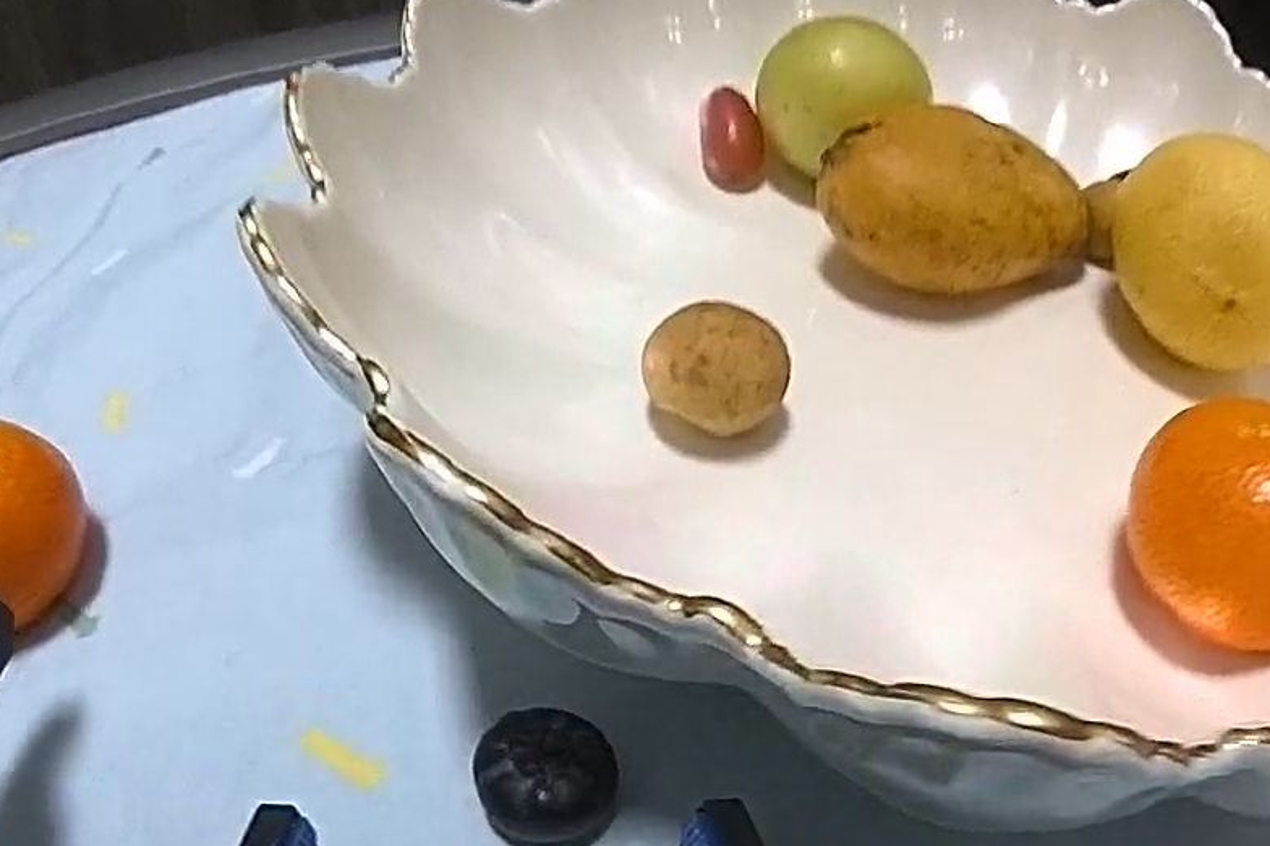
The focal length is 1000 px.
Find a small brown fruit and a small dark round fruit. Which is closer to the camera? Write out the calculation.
Small brown fruit: pixel (711, 368), depth ≈ 17.4 cm
Small dark round fruit: pixel (541, 775), depth ≈ 14.3 cm
Comparison: 14.3 < 17.4
Answer: small dark round fruit
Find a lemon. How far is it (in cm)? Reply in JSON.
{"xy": [1218, 245], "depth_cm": 16.0}
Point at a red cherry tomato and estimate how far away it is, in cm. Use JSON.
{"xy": [726, 136], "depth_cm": 25.1}
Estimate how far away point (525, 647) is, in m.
0.171
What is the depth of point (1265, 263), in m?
0.156
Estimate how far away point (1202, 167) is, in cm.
16.3
